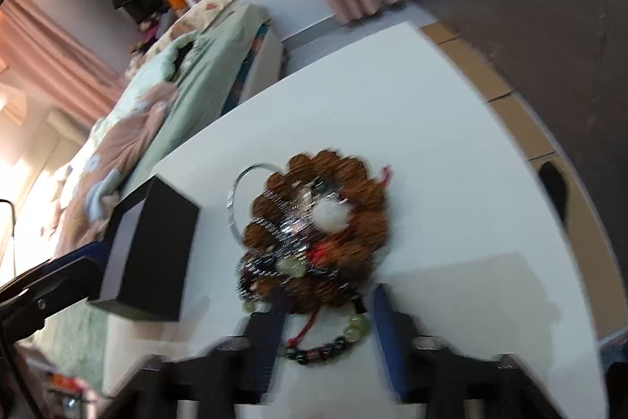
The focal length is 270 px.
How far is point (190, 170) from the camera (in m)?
0.302
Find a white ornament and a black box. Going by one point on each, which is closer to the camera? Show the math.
White ornament: at (329, 212), depth: about 12.8 cm
Black box: at (150, 230), depth: about 19.0 cm
Comparison: 12.8 < 19.0
Answer: white ornament
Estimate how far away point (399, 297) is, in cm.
12.1
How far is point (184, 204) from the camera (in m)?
0.232
